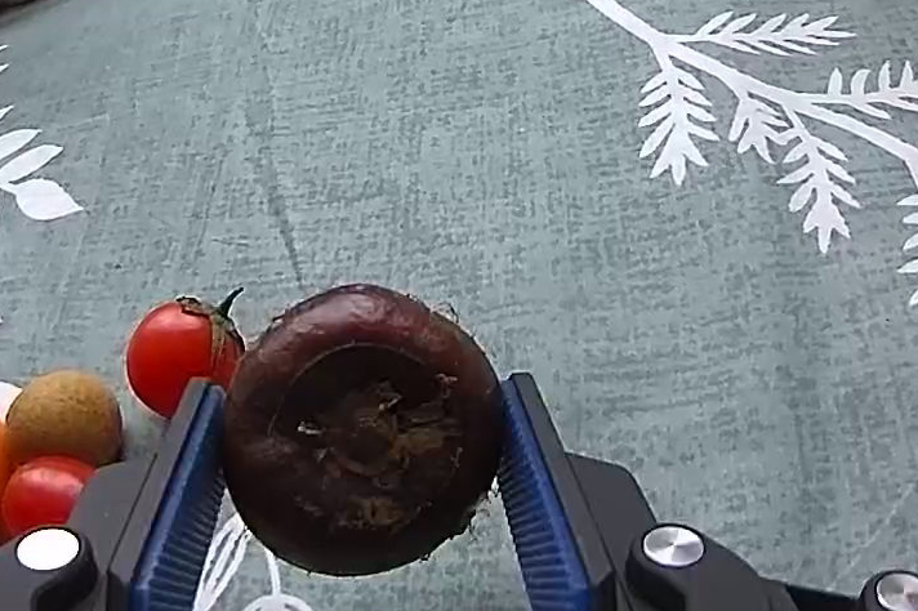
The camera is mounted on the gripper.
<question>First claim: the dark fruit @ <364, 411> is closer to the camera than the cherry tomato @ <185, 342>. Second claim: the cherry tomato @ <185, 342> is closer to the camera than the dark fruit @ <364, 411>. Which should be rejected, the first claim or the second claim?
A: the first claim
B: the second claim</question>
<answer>B</answer>
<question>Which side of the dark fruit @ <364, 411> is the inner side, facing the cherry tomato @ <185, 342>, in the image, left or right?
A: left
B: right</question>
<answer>A</answer>
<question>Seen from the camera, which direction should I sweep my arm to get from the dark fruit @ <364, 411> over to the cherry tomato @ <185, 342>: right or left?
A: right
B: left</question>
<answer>B</answer>
